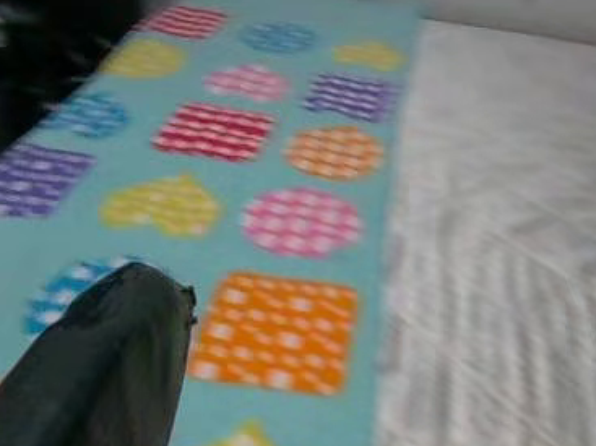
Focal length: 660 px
Prompt: How far back from the lens is the surface at [523, 346] in cm? No need to be exact. Just the number.
Response: 59

Prompt: How far back from the lens is the surface at [367, 391] in cm? No need to be exact. Just the number.
Response: 53

Prompt: How far back from the lens is the surface at [5, 234] in cm? No need to be exact. Just the number.
Response: 68

Prompt: How far back from the lens is the surface at [299, 182] in cm? No need to be exact. Just the number.
Response: 78

Prompt: How far back from the lens is the surface at [591, 328] in cm? No need to be exact. Just the number.
Response: 61

Prompt: How far back from the lens is the surface at [367, 334] in cm? No need to be exact. Just the number.
Response: 59

Prompt: How far from the camera would you say the surface at [484, 185] is in cm? No need to be exact. Just the number.
Response: 81

